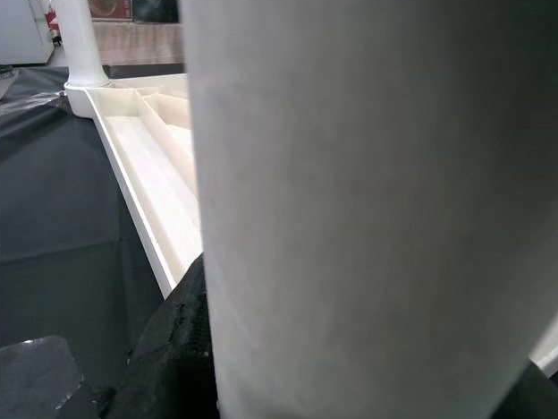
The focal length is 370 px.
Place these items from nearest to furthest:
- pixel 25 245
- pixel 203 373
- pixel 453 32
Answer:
pixel 453 32 → pixel 203 373 → pixel 25 245

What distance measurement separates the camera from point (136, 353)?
0.06m

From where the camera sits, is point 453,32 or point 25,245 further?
point 25,245

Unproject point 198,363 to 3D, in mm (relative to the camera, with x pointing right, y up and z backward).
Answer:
(-14, -26, -61)

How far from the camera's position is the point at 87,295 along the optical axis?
22.5 centimetres

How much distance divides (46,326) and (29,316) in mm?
16

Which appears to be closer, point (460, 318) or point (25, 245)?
point (460, 318)

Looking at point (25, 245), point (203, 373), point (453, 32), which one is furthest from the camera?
point (25, 245)

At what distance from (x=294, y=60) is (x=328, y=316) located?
0.04 metres

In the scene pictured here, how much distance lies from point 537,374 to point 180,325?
0.211 feet

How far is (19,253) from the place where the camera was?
0.842ft

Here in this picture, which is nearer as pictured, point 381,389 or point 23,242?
point 381,389

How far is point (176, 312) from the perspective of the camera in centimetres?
6.9

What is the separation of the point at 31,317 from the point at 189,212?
4.86 inches

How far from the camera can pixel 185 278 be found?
0.08 m

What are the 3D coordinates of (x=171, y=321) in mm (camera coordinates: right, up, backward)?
(-20, -21, -67)

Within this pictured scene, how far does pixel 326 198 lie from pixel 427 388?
0.03 meters

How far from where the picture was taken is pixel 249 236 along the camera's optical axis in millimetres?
54

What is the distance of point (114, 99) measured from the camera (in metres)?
0.47

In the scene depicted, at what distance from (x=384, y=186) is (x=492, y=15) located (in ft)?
0.07

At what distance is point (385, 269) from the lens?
0.05m

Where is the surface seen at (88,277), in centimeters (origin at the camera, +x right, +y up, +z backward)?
(-12.5, -4.5, -23.7)

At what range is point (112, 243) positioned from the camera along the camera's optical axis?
26.5 cm
